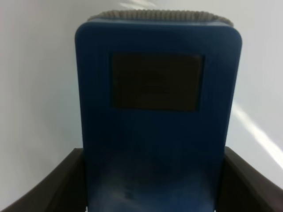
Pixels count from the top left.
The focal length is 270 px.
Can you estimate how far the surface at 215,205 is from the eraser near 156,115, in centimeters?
About 4.9 cm, straight-line.
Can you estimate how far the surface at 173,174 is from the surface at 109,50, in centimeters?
About 5.1 cm, straight-line.
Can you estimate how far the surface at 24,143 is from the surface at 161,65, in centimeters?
About 18.9 cm, straight-line.
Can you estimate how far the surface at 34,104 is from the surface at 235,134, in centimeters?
About 18.3 cm, straight-line.
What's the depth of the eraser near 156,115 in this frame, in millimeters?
It's 94 mm away.
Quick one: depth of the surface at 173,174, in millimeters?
102 mm.
